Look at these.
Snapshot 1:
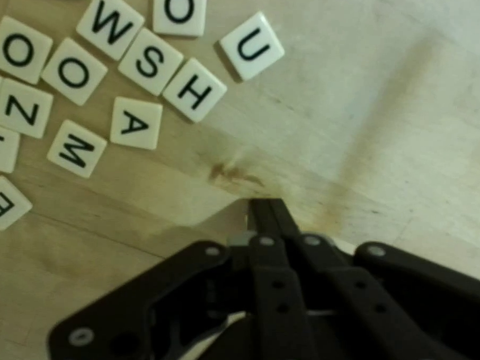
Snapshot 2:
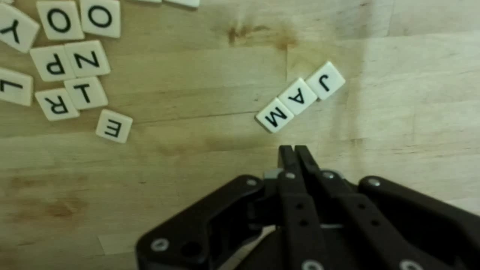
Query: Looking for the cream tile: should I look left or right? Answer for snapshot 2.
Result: Left.
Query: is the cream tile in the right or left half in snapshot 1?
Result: Left.
